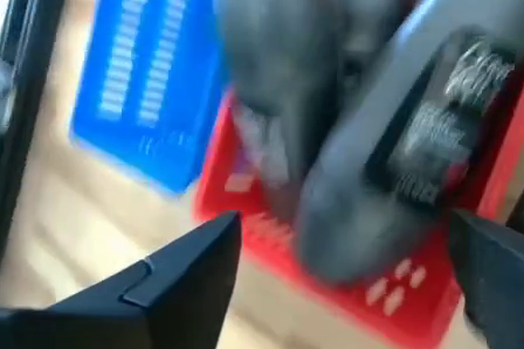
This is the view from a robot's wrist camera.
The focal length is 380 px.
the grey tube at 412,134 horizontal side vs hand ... Right.
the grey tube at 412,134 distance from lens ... 4 in.
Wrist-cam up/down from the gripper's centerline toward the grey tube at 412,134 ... Up.
